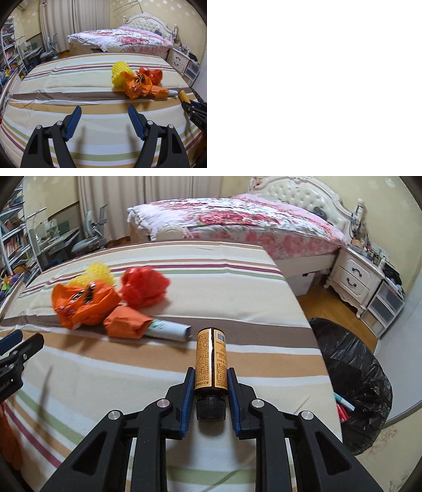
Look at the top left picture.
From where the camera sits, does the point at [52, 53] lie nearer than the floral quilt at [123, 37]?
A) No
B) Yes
A

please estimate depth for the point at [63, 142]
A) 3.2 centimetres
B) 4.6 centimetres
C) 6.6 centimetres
B

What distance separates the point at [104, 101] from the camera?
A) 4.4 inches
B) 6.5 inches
B

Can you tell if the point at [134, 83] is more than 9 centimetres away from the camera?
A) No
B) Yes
B

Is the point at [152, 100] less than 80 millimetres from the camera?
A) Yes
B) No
B

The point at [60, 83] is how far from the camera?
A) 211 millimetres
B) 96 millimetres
A

